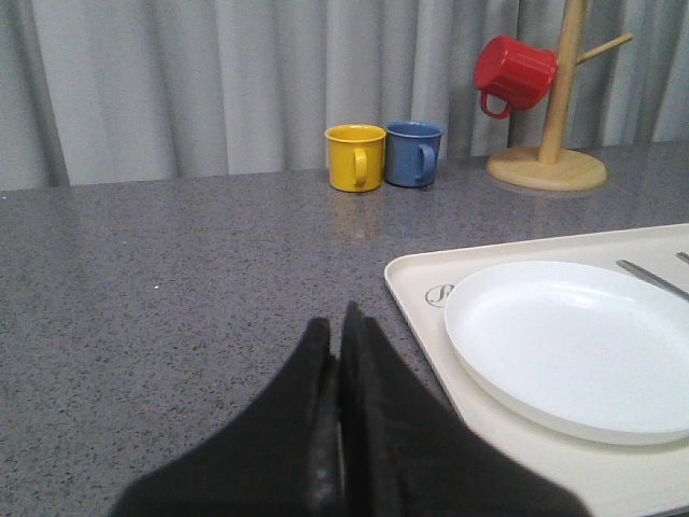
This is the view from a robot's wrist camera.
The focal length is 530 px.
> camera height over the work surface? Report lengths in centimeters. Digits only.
23.8
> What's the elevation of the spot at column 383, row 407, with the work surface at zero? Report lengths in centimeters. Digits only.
18.1
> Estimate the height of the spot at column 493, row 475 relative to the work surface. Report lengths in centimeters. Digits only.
18.6
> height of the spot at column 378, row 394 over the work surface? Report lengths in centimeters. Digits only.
17.9
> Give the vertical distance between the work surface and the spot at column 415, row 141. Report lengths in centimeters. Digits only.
6.3
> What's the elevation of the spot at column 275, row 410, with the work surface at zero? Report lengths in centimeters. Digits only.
18.1
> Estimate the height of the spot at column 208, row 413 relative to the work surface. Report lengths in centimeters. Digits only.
0.0
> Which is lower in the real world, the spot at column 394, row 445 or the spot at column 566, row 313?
spot at column 566, row 313
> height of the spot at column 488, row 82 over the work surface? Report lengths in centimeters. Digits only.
12.8
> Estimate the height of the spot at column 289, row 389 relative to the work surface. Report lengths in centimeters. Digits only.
17.9
